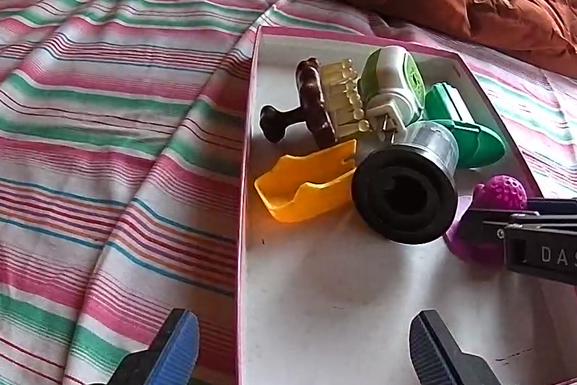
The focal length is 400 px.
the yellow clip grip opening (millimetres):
33
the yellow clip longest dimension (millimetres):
51
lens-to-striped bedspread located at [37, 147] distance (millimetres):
242
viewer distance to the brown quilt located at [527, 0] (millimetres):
425
